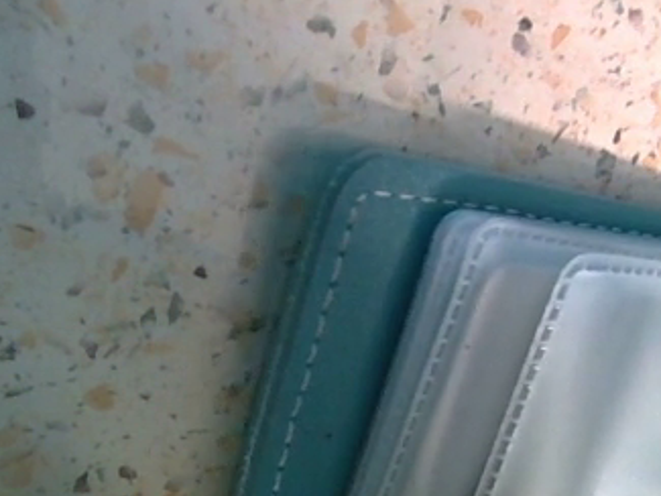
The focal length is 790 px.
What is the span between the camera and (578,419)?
9.8 cm

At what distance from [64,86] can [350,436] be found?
0.05 meters

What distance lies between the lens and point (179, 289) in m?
0.08

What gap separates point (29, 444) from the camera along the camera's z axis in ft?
0.24

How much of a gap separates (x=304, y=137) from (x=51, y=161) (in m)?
0.02

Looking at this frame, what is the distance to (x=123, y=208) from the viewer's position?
7.1 centimetres

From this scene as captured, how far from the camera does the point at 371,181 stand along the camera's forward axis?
0.262ft

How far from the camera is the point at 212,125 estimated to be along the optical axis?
73 mm

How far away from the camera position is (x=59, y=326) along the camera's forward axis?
2.80 inches

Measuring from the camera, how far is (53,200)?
6.8cm

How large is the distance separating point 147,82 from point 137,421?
0.110 ft

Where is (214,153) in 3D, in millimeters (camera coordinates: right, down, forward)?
(-11, -9, 74)

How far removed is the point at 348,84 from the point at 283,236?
1.6cm

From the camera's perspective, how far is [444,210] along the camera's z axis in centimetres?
8.4

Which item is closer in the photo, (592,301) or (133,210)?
(133,210)

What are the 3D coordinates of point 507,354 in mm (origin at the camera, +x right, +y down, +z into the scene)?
(19, 12, 89)

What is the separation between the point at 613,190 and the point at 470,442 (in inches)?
1.44

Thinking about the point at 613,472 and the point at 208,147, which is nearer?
the point at 208,147

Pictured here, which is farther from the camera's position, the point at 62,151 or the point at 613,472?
the point at 613,472

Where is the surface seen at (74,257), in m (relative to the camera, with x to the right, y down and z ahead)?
(-0.023, 0.001, 0.070)
